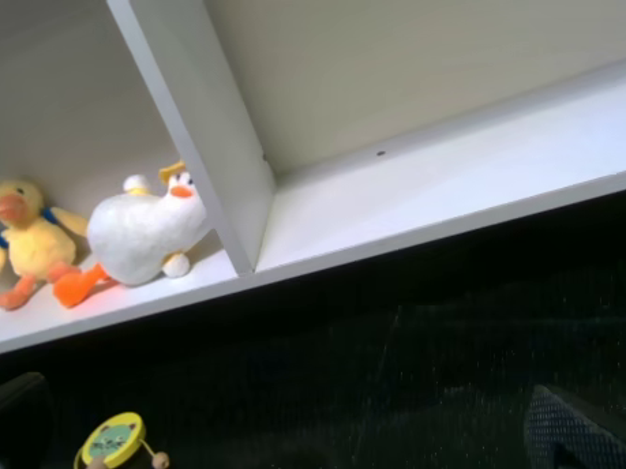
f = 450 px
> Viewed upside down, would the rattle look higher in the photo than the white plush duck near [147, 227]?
yes
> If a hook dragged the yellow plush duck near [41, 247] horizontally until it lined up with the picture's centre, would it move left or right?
right
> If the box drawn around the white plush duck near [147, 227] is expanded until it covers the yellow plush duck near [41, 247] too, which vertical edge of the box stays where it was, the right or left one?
right
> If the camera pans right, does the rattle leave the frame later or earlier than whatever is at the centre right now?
earlier
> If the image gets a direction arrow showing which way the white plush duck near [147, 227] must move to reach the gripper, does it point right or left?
right
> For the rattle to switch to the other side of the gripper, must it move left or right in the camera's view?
right
